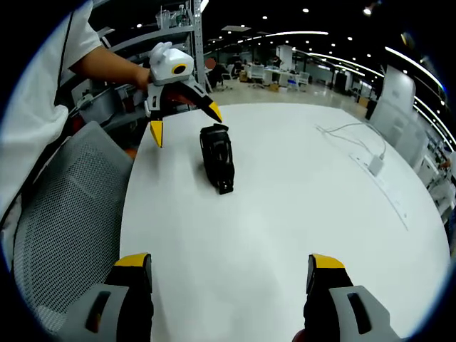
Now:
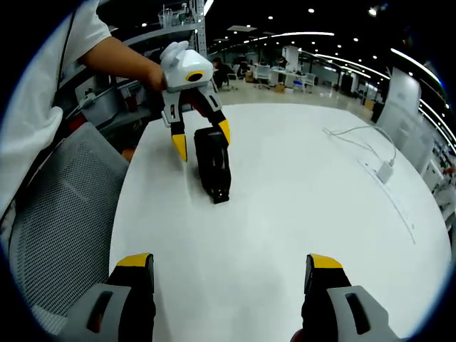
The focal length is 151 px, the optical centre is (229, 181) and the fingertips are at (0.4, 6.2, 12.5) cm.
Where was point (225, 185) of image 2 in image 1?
[229, 178]
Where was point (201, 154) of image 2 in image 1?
[208, 150]
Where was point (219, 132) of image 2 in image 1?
[223, 130]
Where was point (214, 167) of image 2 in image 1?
[220, 161]
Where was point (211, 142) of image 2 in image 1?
[216, 139]
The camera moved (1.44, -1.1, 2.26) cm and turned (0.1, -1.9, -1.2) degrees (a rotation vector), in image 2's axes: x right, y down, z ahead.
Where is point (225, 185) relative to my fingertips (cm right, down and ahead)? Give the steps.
In image 1: (229, 178)
Lens distortion: small
Corrected for the turn = (229, 178) rotated by (-0.1, 1.9, 1.2) degrees = (234, 178)
Parallax in x = 234 - 225 = 9 px, too small to triangulate
Depth ~ 22.8 cm
Right of the camera = (x - centre x) * depth / focal length = (225 - 229) * 22.8 / 151 = -0.6 cm
Down from the camera = (y - centre y) * depth / focal length = (185 - 181) * 22.8 / 151 = 0.6 cm
Offset = (right, down, depth) - fingertips = (-0.6, 0.6, 22.8) - (0.4, 6.2, 12.5) = (-1.0, -5.6, 10.3) cm
Between the fingers? no
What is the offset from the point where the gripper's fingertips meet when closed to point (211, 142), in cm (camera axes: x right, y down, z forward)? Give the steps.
In image 1: (216, 139)
Lens distortion: small
Corrected for the turn = (216, 139) rotated by (-0.1, 1.9, 1.2) degrees = (222, 139)
Parallax in x = 222 - 211 = 11 px
Pixels from centre = 222 - 229 = -7 px
Depth = (focal length * move right - pixels from centre * move ahead) / parallax = (151 * 1.44 - (-7) * 2.26) / 11 = (217.44 - (-15.82)) / 11 = 233.26 / 11 = 21.2 cm
Right of the camera ~ -2.7 cm
Down from the camera ~ -5.7 cm
Offset = (right, down, depth) - fingertips = (-2.7, -5.7, 21.2) - (0.4, 6.2, 12.5) = (-3.1, -11.9, 8.7) cm
Between the fingers? no
